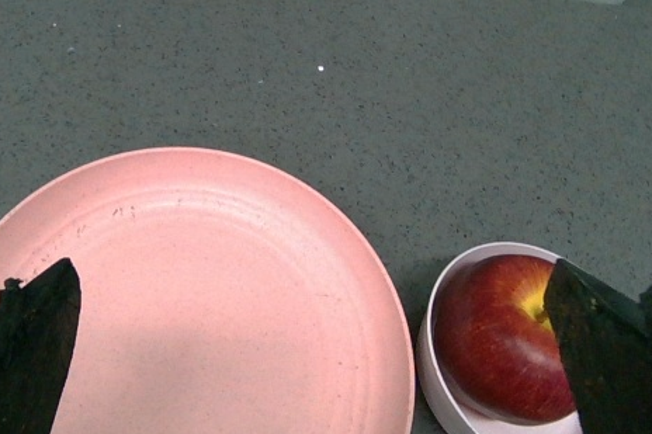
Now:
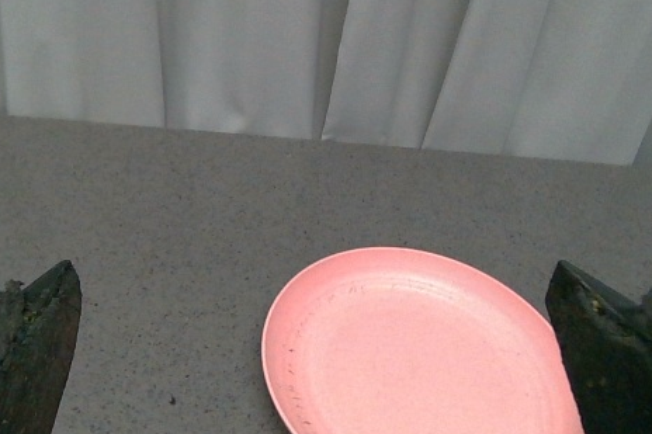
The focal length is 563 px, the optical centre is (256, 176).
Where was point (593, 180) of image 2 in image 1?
[476, 17]
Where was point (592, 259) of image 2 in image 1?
[458, 136]
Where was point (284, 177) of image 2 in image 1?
[51, 20]
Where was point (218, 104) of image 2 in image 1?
out of view
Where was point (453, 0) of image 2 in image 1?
out of view
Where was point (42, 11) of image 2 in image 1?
out of view
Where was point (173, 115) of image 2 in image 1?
out of view
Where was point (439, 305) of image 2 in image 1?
[241, 229]
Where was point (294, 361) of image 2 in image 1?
hidden
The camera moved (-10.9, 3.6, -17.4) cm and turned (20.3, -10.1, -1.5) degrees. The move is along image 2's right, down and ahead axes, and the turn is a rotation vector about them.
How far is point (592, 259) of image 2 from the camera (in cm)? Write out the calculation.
Same point in image 1: (458, 136)
Lens distortion: small
Corrected for the turn = (458, 136) rotated by (-20.3, 10.1, 1.5) degrees = (590, 354)
Disparity in y = 354 - 259 = 95 px
Pixels from centre = 354 - 176 = 178 px
Depth = (focal length * move down - pixels from centre * move ahead) / disparity = (563 * 3.6 - 178 * (-17.4)) / 95 = (2026.8 - (-3097.2)) / 95 = 5124 / 95 = 53.9 cm
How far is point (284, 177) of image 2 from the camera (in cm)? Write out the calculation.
Same point in image 1: (51, 20)
Lens distortion: small
Corrected for the turn = (51, 20) rotated by (-20.3, 10.1, 1.5) degrees = (165, 223)
Disparity in x = 165 - 284 = -119 px
Pixels from centre = 165 - 256 = -91 px
Depth = (focal length * move right - pixels from centre * move ahead) / disparity = (563 * (-10.9) - (-91) * (-17.4)) / (-119) = (-6136.7 - 1583.4) / (-119) = -7720.1 / (-119) = 64.9 cm
